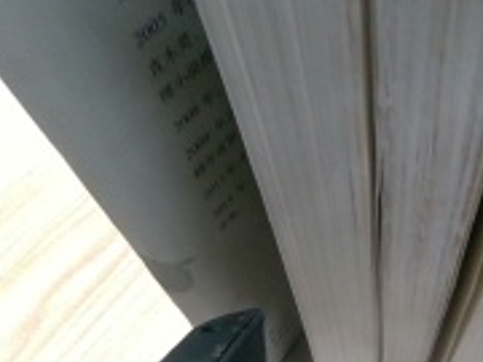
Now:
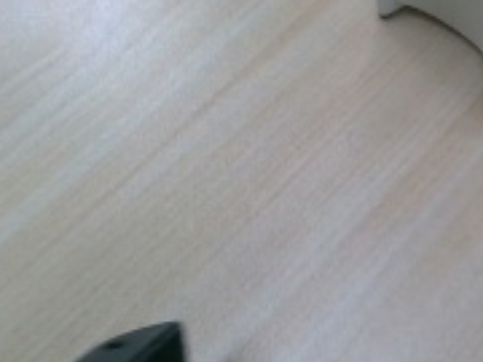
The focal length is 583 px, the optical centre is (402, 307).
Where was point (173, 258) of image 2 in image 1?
hidden
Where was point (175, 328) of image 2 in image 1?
on the gripper
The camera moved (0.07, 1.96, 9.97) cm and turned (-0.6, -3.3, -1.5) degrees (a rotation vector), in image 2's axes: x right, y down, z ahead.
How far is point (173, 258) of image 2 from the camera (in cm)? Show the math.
In image 1: hidden, so can't triangulate
Depth by eye ≈ 11.3 cm
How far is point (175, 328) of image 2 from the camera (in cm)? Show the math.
In image 1: it moves with the camera, so can't triangulate
Depth by eye ≈ 8.2 cm
